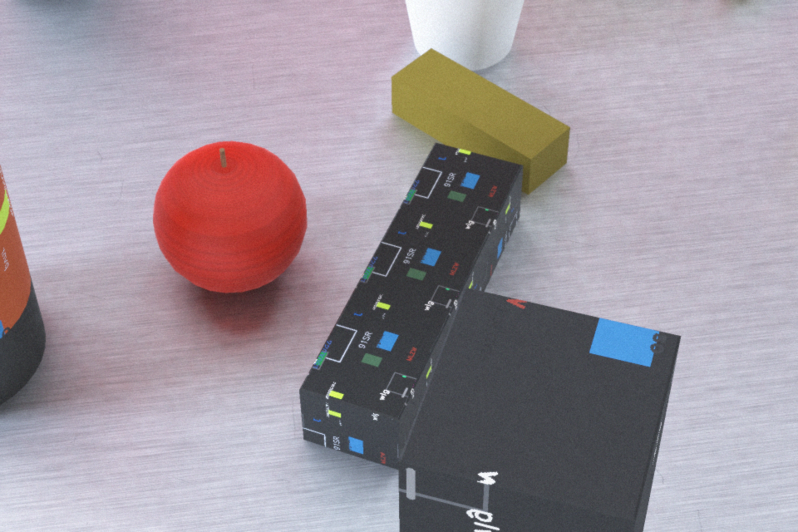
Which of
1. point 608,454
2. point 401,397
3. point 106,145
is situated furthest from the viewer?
point 106,145

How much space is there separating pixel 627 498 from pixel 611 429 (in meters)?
0.024

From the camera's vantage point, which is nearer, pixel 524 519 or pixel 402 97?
pixel 524 519

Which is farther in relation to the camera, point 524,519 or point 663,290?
point 663,290

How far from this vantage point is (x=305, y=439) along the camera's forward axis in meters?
0.706

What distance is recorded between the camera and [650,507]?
0.682 m

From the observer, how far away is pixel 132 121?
2.807 ft

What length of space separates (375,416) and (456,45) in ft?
0.893

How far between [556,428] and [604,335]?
0.039 m

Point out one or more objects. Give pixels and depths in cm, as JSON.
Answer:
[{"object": "box", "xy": [409, 303], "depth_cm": 71.2}]

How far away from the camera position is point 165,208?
0.732 meters

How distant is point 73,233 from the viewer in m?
0.798

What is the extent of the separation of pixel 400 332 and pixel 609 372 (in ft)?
0.808

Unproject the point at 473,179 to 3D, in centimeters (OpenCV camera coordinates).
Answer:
(3.7, -4.3, 76.7)

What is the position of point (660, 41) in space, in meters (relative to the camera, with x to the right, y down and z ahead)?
(0.152, -0.130, 0.898)

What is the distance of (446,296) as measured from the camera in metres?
0.715

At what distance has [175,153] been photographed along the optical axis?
838 mm

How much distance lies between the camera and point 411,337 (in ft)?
2.292
